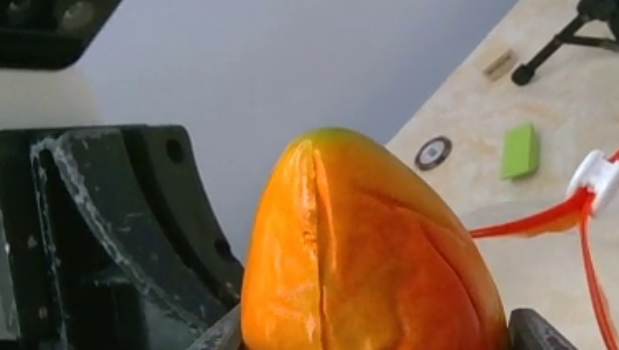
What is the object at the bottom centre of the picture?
It is a smooth, rounded orange object with a green tip that looks like a fruit, possibly a mango.
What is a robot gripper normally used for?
Grasping and holding objects
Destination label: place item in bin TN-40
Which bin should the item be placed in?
TN-40
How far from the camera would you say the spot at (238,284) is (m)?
0.205
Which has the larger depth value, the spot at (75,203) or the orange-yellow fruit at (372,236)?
spot at (75,203)
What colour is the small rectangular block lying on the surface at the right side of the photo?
Bright green
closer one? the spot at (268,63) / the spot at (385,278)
spot at (385,278)
